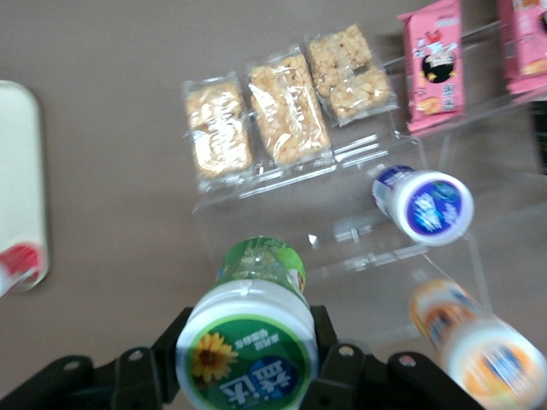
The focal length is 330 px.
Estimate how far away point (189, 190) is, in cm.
42.3
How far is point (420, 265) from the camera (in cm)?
43.3
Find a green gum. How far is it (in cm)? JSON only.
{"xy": [245, 331], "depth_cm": 11.5}
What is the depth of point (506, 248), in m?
0.427
